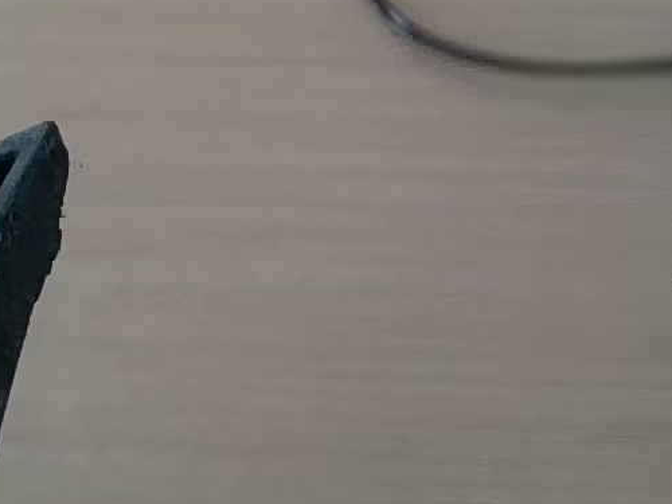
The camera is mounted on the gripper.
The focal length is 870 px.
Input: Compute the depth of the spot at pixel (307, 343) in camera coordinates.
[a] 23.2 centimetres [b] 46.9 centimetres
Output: [a]
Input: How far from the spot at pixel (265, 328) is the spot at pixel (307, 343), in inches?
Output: 0.5 inches
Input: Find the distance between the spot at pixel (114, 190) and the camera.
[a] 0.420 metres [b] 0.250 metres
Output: [b]
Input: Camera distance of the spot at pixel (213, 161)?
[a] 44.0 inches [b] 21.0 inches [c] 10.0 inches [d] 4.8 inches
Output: [c]
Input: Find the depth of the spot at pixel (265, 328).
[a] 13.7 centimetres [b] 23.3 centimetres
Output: [b]
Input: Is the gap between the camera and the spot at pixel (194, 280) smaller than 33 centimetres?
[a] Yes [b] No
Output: [a]
